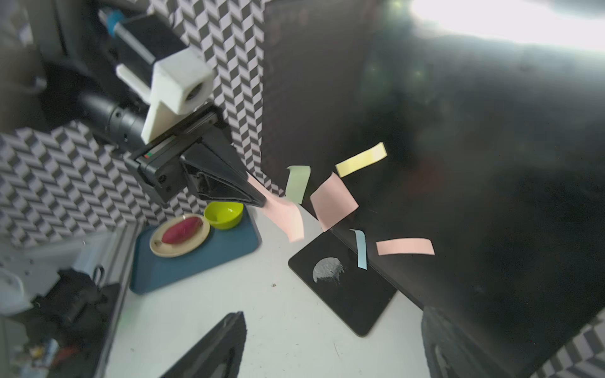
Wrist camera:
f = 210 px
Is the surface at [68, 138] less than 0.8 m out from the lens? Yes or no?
Yes

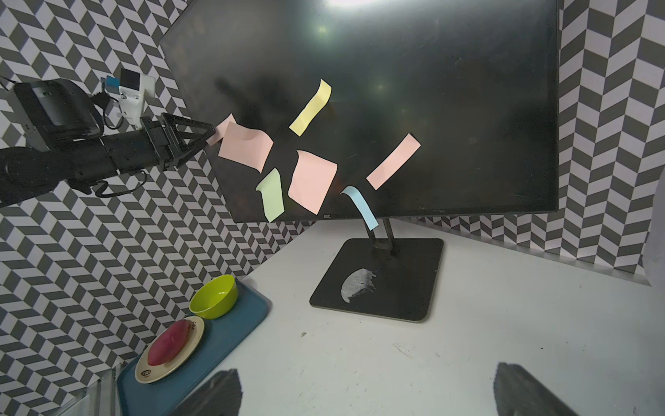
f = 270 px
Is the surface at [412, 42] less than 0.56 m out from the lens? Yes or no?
Yes

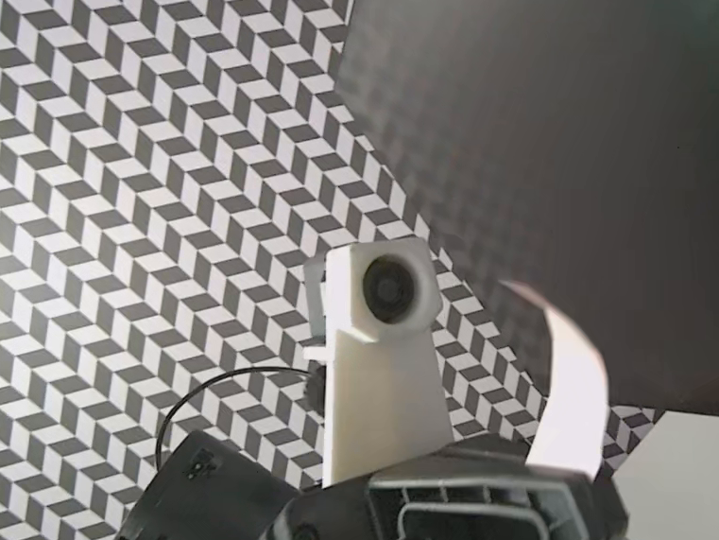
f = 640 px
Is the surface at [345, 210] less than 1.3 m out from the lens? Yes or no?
Yes

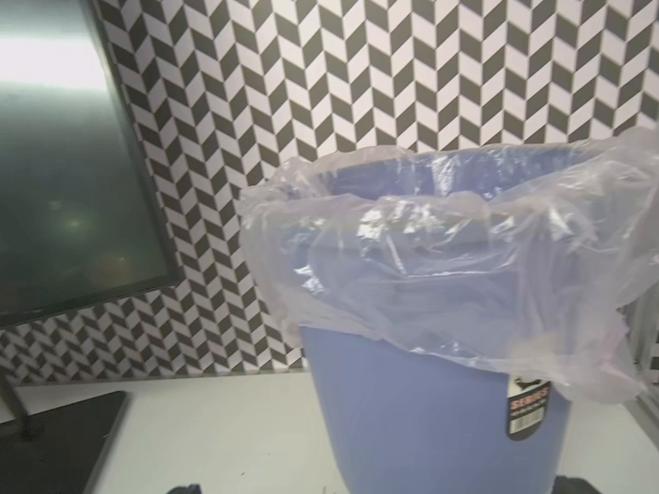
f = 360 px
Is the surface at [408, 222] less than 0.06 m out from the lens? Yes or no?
No

